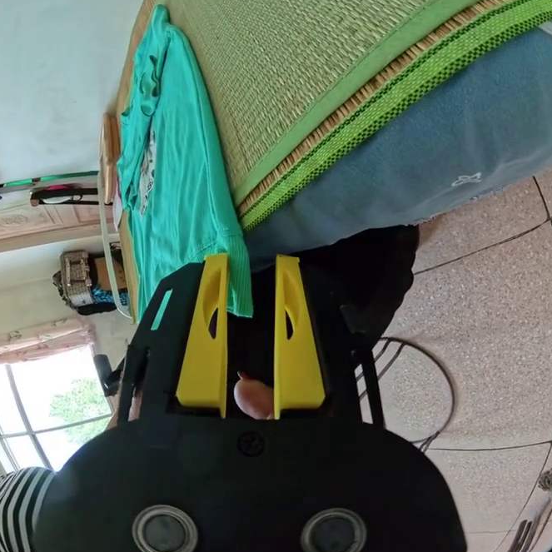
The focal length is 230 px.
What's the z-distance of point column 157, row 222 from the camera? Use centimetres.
40.9
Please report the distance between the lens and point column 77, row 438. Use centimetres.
205.8
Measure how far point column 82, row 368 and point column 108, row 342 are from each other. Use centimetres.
57.4
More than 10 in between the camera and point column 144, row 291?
Yes.
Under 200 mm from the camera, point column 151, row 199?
No.
